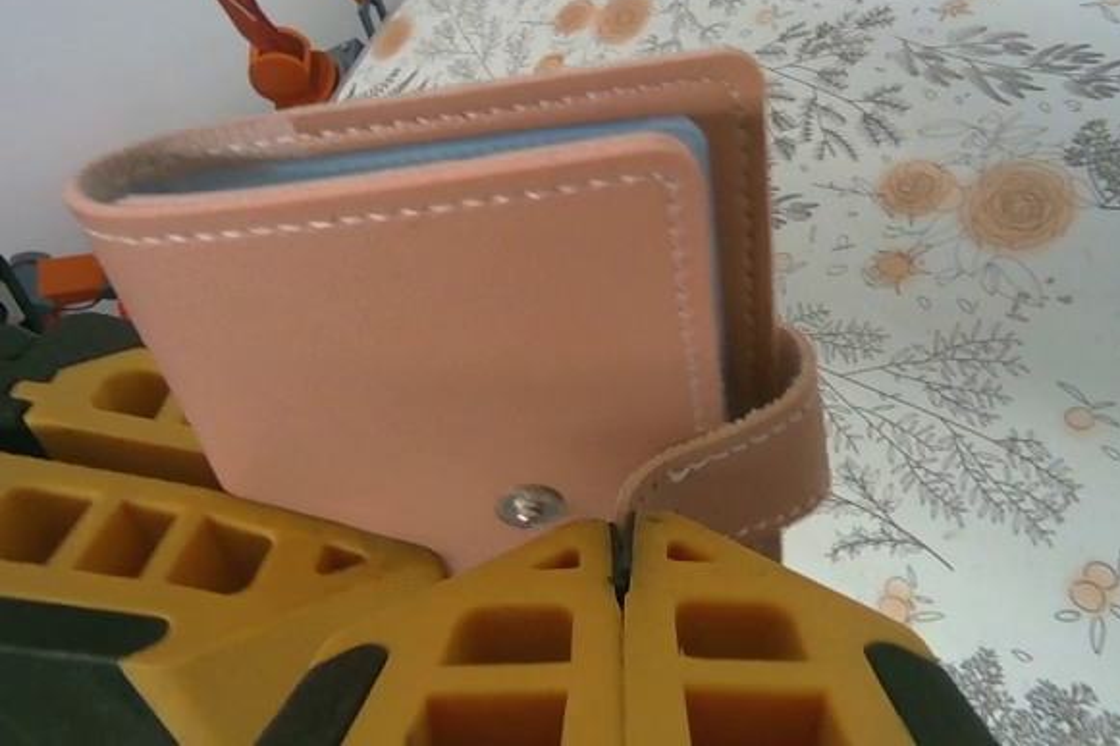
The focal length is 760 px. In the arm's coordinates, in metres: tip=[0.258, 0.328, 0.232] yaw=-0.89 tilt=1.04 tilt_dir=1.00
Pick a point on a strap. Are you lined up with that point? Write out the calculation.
Strap: at (752, 477)
Spot straight below the gripper: (927, 643)
Offset right in the image ≈ 0.015 m (as if seen from straight overhead; perspective puts the point's pixel left of the landing spot)
Offset up in the image ≈ 0.010 m
Image right, in the arm's axes = (cos(yaw), sin(yaw)) = (cos(-0.89), sin(-0.89)) = (0.629, -0.777)
Image up, in the arm's axes = (-sin(yaw), cos(yaw)) = (0.777, 0.629)
Move = offset right × image right + offset up × image up = 0.015 × (0.629, -0.777) + 0.010 × (0.777, 0.629) = (0.017, -0.005) m
Target = tip + move = (0.258, 0.328) + (0.017, -0.005) = (0.275, 0.323) m
Length of the move = √(0.017² + (-0.005)²) = 0.018 m
Lined up (within 0.02 m)? 0.018 < 0.02, so yes
